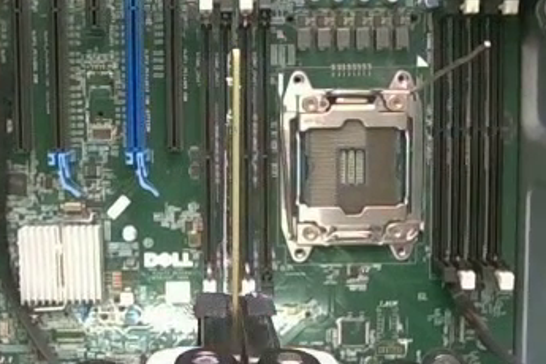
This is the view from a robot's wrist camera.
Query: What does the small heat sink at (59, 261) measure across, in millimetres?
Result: 45 mm
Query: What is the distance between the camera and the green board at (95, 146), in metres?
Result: 0.340 m
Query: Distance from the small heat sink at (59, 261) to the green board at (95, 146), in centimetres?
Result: 6.6 cm
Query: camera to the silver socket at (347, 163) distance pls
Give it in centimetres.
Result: 33.7 cm
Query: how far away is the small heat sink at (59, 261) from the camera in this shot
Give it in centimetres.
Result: 33.8 cm
